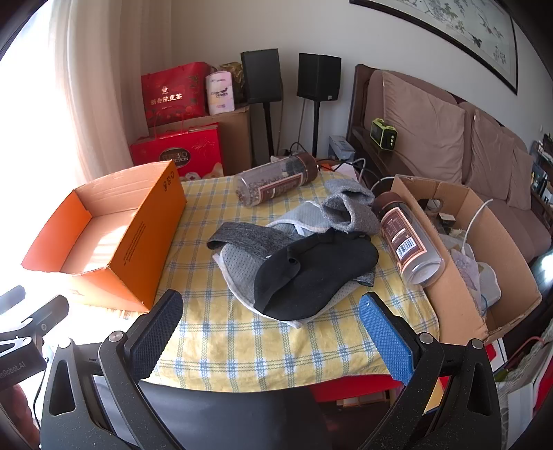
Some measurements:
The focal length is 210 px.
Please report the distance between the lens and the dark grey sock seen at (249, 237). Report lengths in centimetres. 26.9 cm.
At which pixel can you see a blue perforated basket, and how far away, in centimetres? Can't see any blue perforated basket.
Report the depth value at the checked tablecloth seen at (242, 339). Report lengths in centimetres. 20.6 cm.
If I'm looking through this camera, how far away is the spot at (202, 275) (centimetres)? 27.4 cm.
